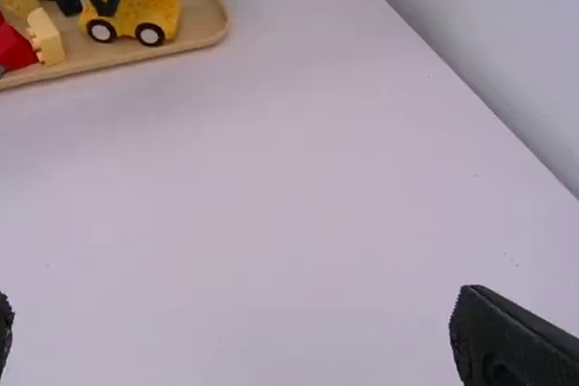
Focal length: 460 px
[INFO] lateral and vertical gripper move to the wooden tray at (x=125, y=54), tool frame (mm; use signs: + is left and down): [103, 43]
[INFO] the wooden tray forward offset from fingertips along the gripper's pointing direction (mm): 363
